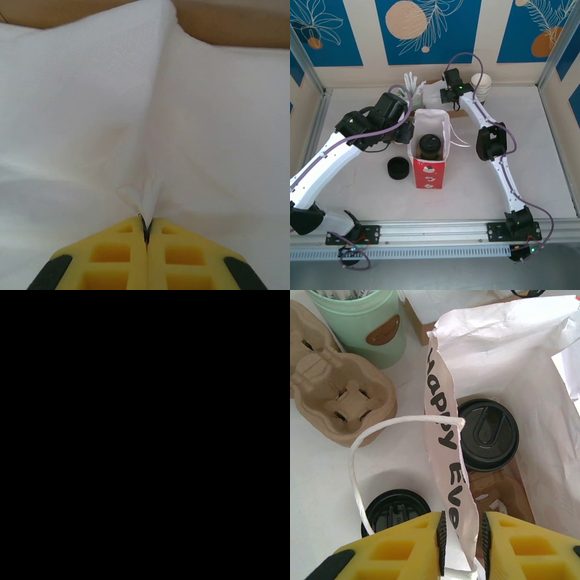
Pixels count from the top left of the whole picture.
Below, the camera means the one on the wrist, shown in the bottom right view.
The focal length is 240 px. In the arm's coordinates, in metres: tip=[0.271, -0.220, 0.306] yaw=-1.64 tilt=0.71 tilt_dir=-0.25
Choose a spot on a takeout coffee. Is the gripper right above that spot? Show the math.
Takeout coffee: at (488, 434)
Spot straight below the gripper: (451, 513)
Gap right in the image ≈ 0.055 m
Gap up in the image ≈ 0.080 m
Image right, in the arm's axes = (cos(yaw), sin(yaw)) = (cos(-1.64), sin(-1.64)) = (-0.069, -0.998)
Image up, in the arm's axes = (-sin(yaw), cos(yaw)) = (0.998, -0.069)
Move = gap right * image right + gap up * image up = 0.055 * (-0.069, -0.998) + 0.080 * (0.998, -0.069) = (0.076, -0.060) m
New position = tip + move = (0.271, -0.220) + (0.076, -0.060) = (0.347, -0.280) m
Distance to move = sqrt(0.076^2 + (-0.060)^2) = 0.097 m
Lined up (within 0.02 m)? 0.097 >= 0.02, so no
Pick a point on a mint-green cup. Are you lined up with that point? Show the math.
Mint-green cup: at (363, 320)
Spot straight below the gripper: (451, 513)
Gap right in the image ≈ -0.097 m
Gap up in the image ≈ 0.217 m
Image right, in the arm's axes = (cos(yaw), sin(yaw)) = (cos(-1.64), sin(-1.64)) = (-0.069, -0.998)
Image up, in the arm's axes = (-sin(yaw), cos(yaw)) = (0.998, -0.069)
Move = gap right * image right + gap up * image up = -0.097 * (-0.069, -0.998) + 0.217 * (0.998, -0.069) = (0.223, 0.082) m
New position = tip + move = (0.271, -0.220) + (0.223, 0.082) = (0.494, -0.138) m
Distance to move = sqrt(0.223^2 + 0.082^2) = 0.238 m
Lined up (within 0.02 m)? 0.238 >= 0.02, so no
